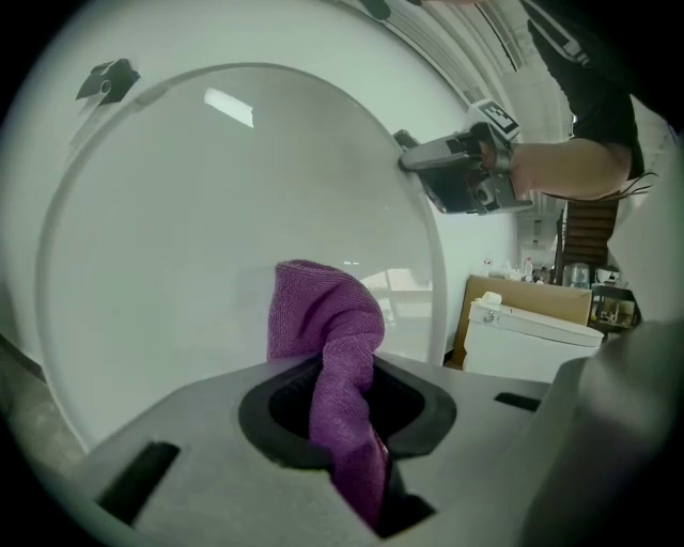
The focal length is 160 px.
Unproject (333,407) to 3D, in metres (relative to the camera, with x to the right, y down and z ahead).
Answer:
(-0.004, 0.064, 0.064)

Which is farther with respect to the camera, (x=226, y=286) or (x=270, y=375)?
(x=226, y=286)

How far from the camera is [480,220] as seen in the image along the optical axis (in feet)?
3.334

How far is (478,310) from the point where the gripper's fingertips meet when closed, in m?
0.754

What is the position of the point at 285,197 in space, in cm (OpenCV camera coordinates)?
(-4.9, -6.7, 13.1)

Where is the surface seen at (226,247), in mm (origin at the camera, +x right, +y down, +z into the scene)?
(-88, -20, 108)

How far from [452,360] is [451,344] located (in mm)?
134

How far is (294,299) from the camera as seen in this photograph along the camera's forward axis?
0.101 metres

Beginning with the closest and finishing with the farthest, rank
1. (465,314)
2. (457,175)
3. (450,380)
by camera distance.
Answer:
1. (450,380)
2. (457,175)
3. (465,314)

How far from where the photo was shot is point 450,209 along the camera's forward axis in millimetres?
208

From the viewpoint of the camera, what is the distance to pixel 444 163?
0.155 m

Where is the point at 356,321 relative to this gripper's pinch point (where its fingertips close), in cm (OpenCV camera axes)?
(0.2, -2.3, -0.9)

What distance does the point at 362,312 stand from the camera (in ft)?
0.338

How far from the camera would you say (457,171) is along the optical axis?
160mm

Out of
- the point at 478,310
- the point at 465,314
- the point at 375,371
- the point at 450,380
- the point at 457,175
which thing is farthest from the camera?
the point at 465,314

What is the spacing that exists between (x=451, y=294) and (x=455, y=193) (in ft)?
2.822

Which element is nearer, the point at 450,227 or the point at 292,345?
the point at 292,345

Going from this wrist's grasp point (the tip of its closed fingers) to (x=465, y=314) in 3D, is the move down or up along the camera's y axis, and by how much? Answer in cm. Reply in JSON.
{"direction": "down", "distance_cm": 23.0}

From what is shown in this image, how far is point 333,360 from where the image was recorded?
8.5cm

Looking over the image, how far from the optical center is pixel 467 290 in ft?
3.107

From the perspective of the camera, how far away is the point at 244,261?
0.114 meters

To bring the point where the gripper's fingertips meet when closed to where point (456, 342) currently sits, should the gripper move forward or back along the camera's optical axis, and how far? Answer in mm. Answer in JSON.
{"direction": "forward", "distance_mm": 850}

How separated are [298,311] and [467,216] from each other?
124.2cm

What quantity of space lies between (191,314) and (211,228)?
6.7cm

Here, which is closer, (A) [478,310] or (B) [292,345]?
(B) [292,345]

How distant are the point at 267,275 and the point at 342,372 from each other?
0.305 feet
